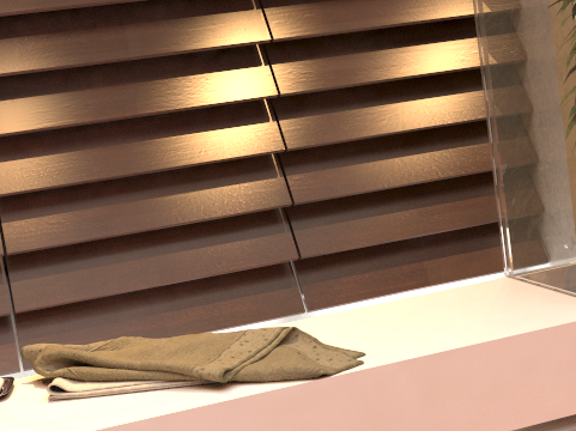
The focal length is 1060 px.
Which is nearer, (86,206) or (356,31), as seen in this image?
(86,206)

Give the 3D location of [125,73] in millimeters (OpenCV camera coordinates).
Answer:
(-545, -473, 3504)

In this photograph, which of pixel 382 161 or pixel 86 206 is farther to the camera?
pixel 382 161

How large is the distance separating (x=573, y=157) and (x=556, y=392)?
391mm

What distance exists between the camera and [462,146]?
3934 mm

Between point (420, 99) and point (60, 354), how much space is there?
2371mm

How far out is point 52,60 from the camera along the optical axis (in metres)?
3.35

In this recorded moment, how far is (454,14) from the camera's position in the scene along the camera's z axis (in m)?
3.81

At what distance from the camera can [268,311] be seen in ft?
12.1

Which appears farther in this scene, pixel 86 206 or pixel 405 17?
pixel 405 17

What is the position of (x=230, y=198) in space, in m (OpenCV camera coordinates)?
(-0.20, -0.06, 3.62)

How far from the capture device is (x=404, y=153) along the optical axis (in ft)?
12.7

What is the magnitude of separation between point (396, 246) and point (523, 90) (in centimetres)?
201

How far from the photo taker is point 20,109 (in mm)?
3360

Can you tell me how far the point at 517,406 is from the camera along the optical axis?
1.75m

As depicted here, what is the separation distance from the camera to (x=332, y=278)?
380cm

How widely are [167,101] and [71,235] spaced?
54cm

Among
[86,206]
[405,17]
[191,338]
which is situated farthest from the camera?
[405,17]

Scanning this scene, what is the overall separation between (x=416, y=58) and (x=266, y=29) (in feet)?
1.91

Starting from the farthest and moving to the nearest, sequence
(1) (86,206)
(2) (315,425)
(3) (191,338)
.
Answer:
(1) (86,206), (3) (191,338), (2) (315,425)

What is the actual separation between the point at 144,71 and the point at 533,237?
1866 mm

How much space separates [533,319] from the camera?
1.81m

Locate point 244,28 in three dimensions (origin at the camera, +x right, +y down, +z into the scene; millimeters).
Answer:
(-146, -638, 3578)
